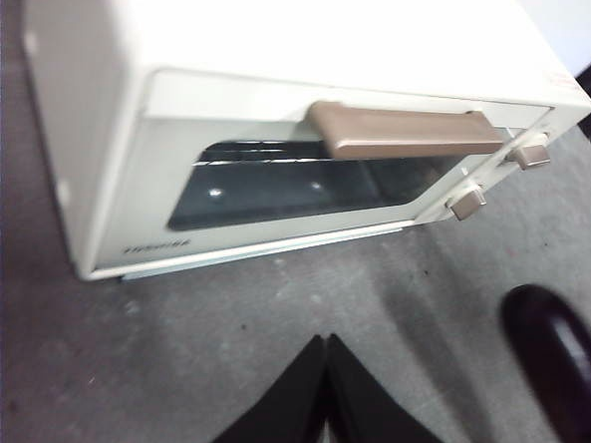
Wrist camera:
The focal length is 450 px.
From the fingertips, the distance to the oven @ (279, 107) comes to 12.1 centimetres.
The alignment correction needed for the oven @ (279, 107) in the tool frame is 2.2 centimetres left and 5.5 centimetres up.
